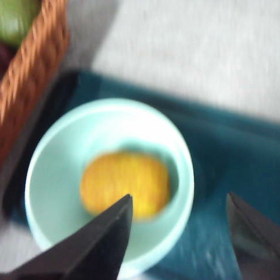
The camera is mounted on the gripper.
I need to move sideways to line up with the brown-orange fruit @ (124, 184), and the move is 40 mm left.
